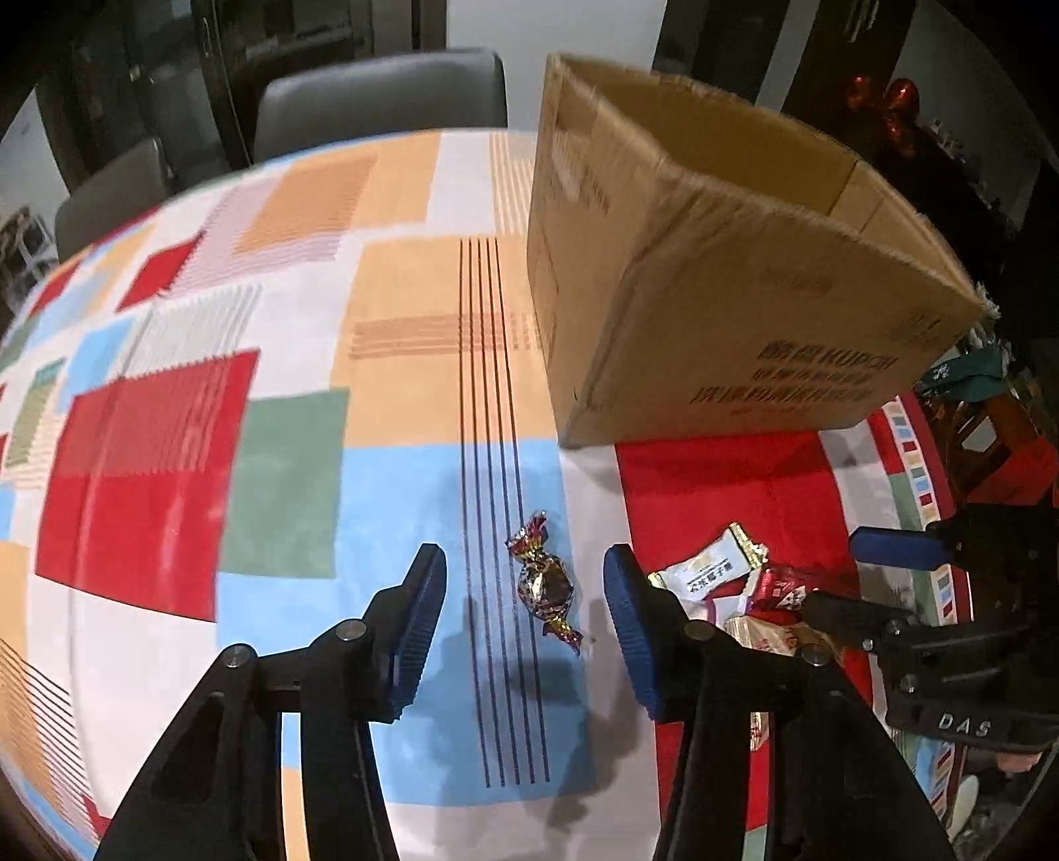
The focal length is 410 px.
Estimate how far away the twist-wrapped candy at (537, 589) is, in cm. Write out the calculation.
Physical size: about 2.4 cm
Opposite edges: (518, 596), (570, 578)
Apparent size = sqrt((570 - 518)^2 + (596 - 578)^2) = 55 px
Distance = focal length * physical size / apparent size = 410 * 2.4 / 55 = 17.9 cm
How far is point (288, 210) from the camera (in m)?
0.299
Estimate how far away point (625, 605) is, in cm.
9.5
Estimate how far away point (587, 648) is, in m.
0.167
